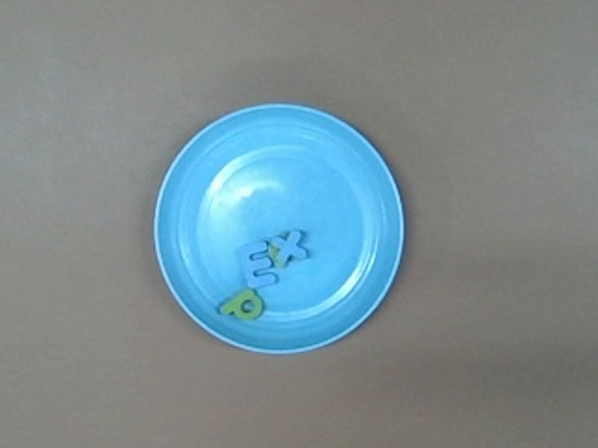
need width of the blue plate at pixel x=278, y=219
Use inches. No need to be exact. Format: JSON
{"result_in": 8}
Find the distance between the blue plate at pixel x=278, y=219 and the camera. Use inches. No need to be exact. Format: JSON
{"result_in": 23}
